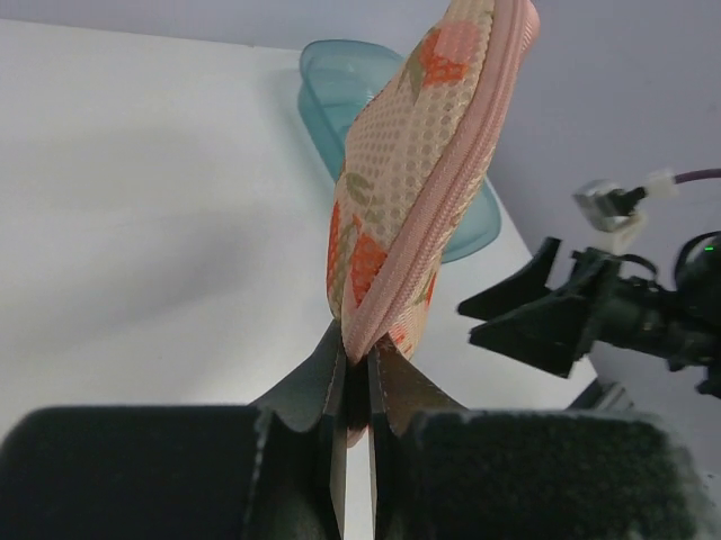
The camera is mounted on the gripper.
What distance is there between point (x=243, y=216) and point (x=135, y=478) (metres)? 0.512 m
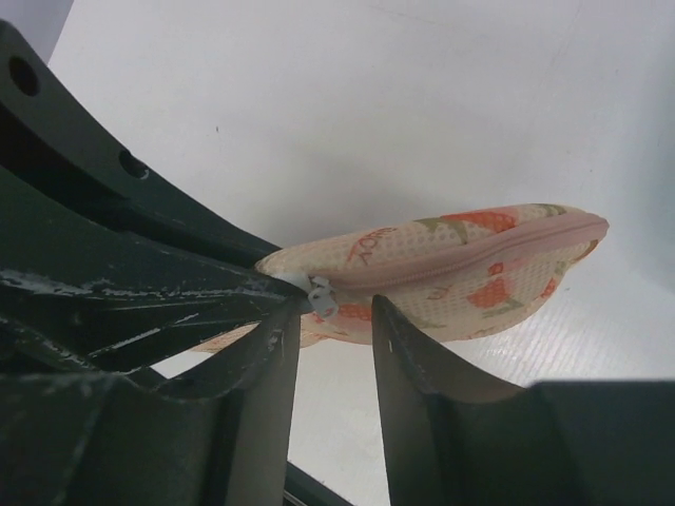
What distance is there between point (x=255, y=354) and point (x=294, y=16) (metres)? 0.445 m
